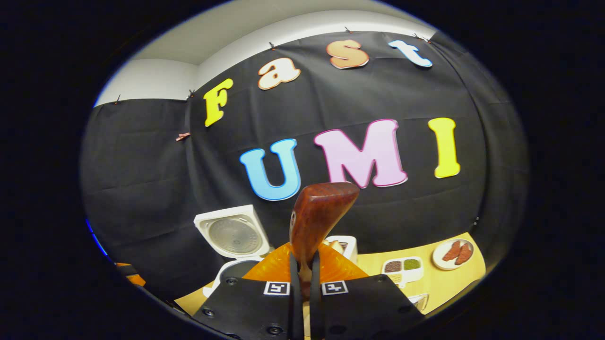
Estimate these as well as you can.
(1) How distant is the surface at [289, 188] from the wooden spoon seen at [316, 218] (cm)?
Solution: 64.7cm
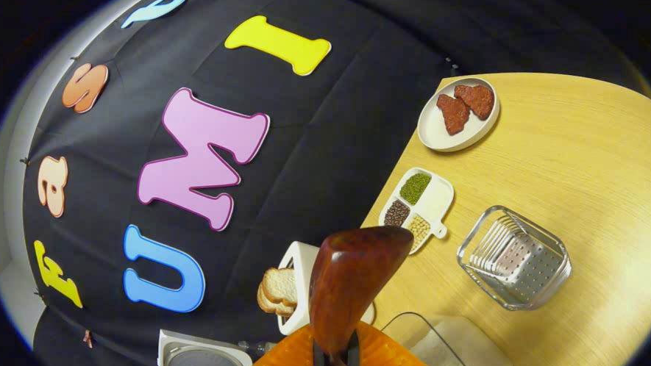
(2) How distant is the dark wooden spoon seen at [351, 284] from the surface at [298, 269] (cm)?
Solution: 33.6cm
